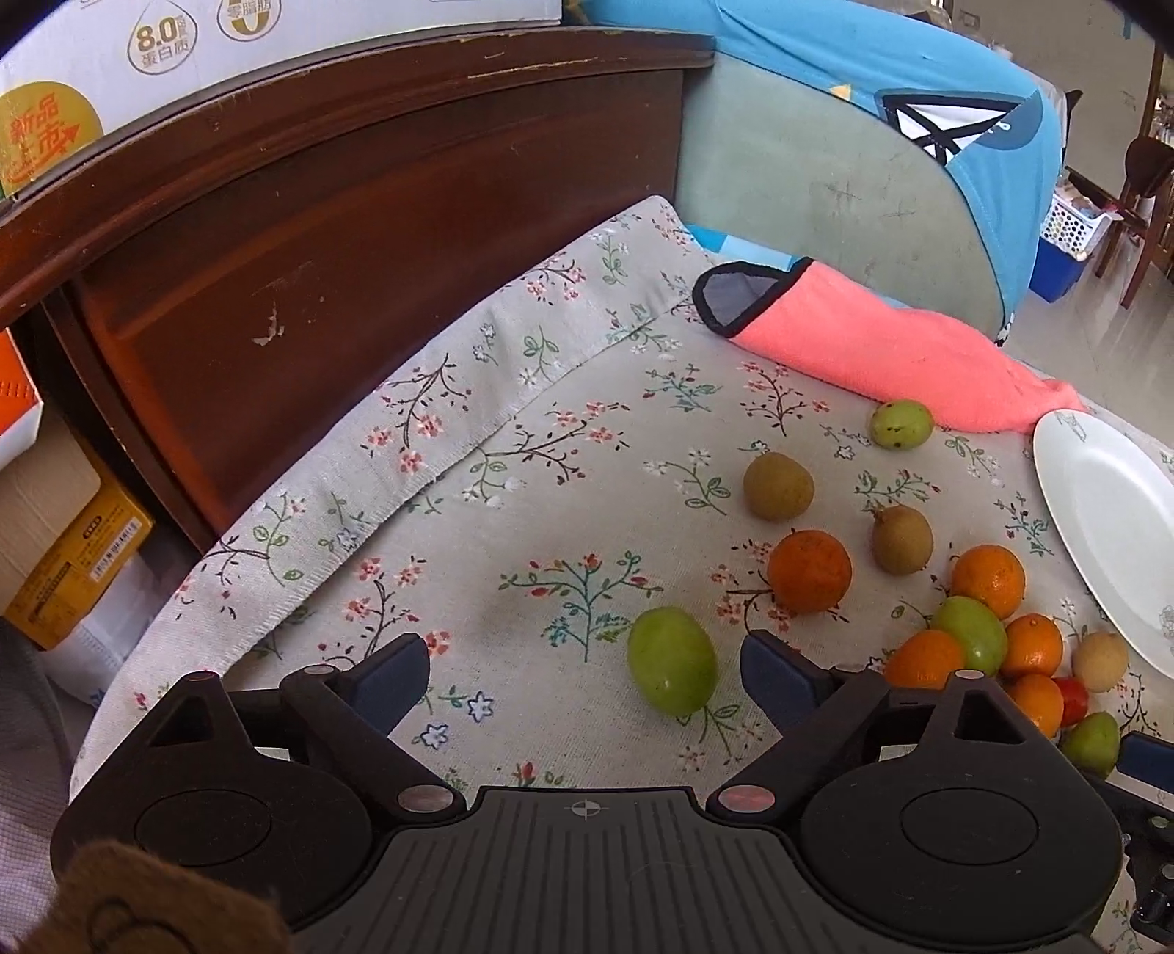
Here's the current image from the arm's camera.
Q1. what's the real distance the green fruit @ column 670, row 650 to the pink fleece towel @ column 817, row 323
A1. Roughly 21.6 cm.

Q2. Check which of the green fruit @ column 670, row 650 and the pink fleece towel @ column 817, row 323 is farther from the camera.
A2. The pink fleece towel is deeper.

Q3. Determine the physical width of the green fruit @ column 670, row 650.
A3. Approximately 2.7 cm.

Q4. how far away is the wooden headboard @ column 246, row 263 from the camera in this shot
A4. 16.0 cm, roughly.

